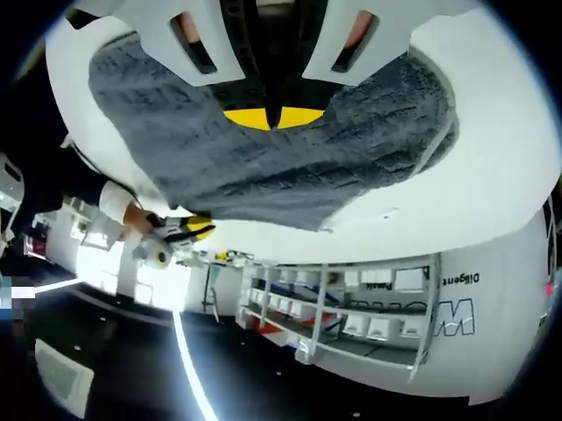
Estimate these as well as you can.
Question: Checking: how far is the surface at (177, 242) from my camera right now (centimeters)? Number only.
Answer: 35.9

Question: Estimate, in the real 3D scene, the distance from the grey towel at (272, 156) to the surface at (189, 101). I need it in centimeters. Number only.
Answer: 9.6

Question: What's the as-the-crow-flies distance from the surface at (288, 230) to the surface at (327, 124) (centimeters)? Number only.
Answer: 37.4

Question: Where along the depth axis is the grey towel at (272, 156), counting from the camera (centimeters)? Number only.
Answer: 18.0

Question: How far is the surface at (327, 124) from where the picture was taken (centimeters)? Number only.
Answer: 13.1

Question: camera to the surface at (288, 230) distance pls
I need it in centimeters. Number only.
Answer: 48.6

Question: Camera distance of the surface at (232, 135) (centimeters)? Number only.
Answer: 15.9

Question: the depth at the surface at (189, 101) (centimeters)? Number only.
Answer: 12.0

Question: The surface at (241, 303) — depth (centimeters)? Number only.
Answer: 490.1

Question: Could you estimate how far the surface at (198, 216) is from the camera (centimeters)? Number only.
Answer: 35.6

